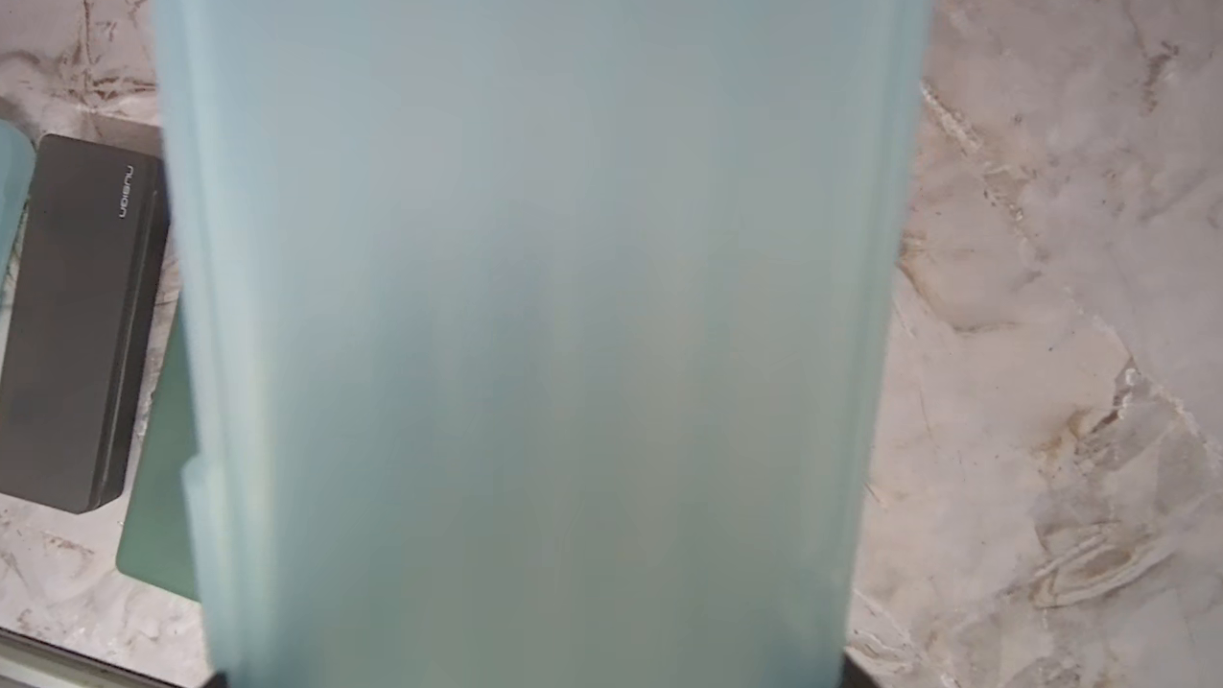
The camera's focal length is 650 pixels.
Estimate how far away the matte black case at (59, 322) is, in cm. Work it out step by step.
Real span ≈ 8.1 cm
Edges: (12, 314), (146, 337)
Span in the image = √((146 − 12)² + (337 − 314)²) = 136 px
Distance = focal length × real span ÷ span in the image = 650 × 8.1 ÷ 136 = 38.7 cm
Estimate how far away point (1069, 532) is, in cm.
33.7
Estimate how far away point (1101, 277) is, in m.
0.334
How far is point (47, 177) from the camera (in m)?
0.374
